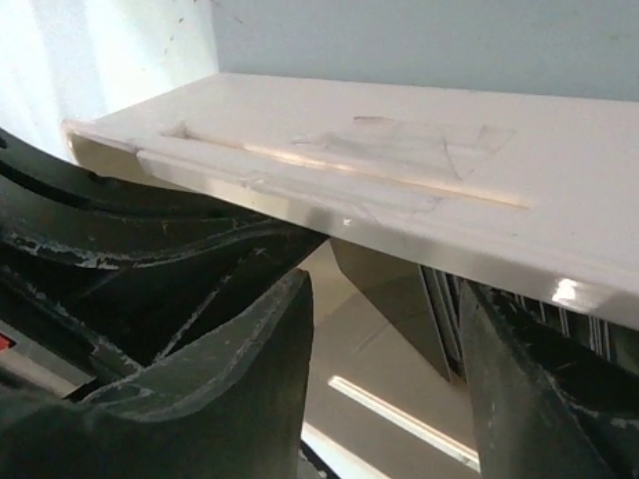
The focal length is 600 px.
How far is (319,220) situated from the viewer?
0.113m

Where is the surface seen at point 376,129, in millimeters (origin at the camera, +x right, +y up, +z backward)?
(13, 26, -138)

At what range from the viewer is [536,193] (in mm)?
94

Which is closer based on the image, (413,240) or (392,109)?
(413,240)

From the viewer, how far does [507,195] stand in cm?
9.6

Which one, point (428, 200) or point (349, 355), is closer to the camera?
point (428, 200)

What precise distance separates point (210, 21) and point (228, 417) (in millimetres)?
178

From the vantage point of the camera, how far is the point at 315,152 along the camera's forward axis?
0.134 m

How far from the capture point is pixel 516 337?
95mm

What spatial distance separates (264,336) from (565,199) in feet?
0.176

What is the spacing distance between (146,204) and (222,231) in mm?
23

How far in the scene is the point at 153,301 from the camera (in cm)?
18.4

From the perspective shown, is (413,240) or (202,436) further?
(413,240)

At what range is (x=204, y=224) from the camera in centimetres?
18.9

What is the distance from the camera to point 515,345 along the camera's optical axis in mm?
91

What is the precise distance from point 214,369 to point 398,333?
0.126m

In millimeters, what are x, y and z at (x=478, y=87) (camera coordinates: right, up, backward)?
(40, 38, -144)

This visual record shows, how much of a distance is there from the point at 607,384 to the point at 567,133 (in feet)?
0.182

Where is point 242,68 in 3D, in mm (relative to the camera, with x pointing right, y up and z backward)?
(-28, 63, -221)

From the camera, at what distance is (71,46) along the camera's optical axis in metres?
0.335

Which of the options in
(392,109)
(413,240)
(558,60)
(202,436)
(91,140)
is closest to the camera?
(202,436)

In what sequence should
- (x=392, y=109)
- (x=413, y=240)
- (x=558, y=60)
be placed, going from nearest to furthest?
(x=413, y=240), (x=558, y=60), (x=392, y=109)

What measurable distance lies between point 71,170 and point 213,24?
0.261 ft
